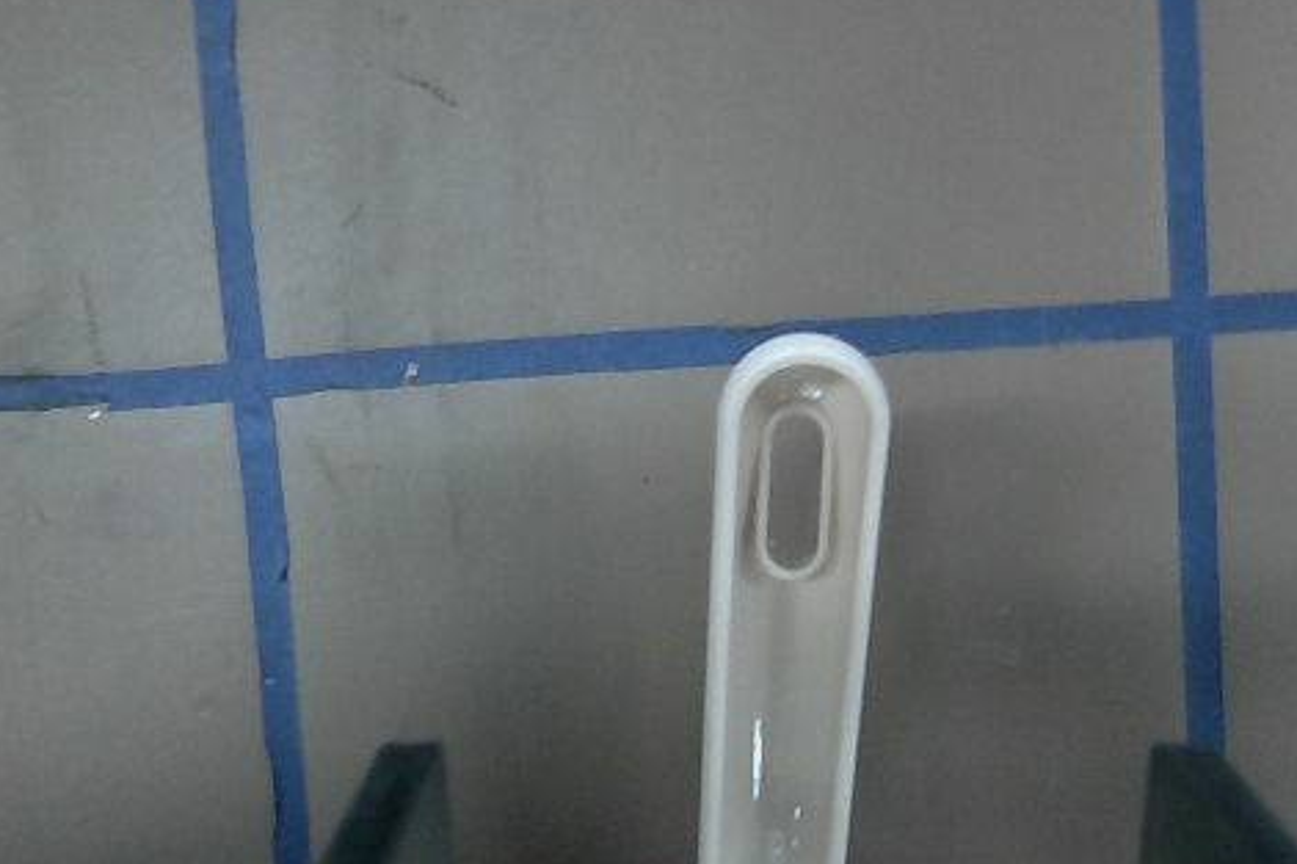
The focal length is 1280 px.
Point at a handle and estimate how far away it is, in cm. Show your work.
Location: (804, 401)
Edges: (710, 624), (867, 632)
Span in the image = √((867 - 710)² + (632 - 624)²) = 157 px
Actual span ≈ 4.0 cm
Distance from the camera = focal length · actual span / span in the image = 1280 · 4.0 / 157 = 32.6 cm
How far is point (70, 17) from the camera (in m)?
0.32
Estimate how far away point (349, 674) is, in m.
0.33
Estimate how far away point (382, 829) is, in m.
0.13
